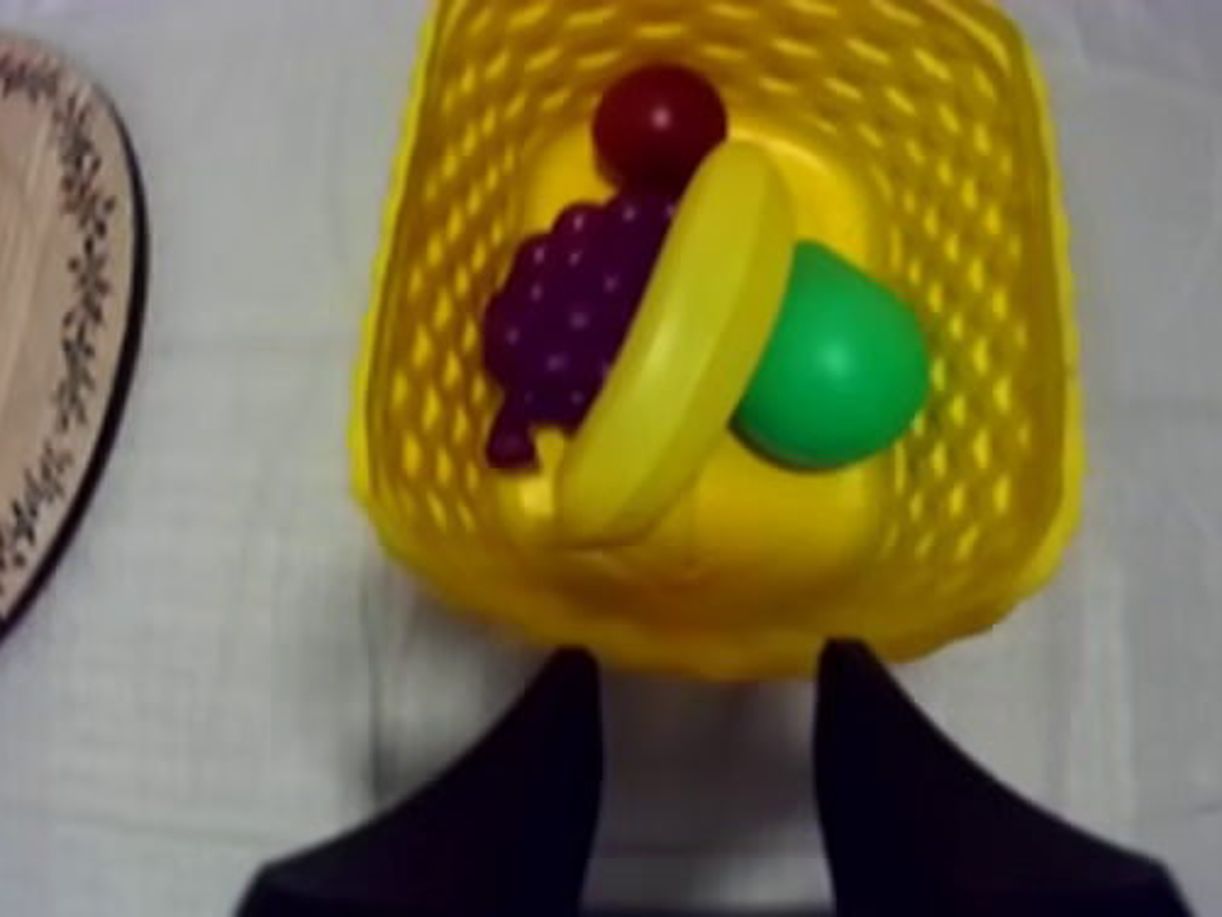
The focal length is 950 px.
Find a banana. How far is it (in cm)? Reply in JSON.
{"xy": [676, 330], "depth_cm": 25.4}
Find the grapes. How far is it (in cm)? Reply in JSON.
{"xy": [552, 306], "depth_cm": 27.6}
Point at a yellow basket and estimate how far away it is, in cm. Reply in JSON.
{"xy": [1013, 293], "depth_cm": 27.3}
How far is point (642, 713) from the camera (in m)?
0.302
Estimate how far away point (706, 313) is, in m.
0.255
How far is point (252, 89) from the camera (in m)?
0.325
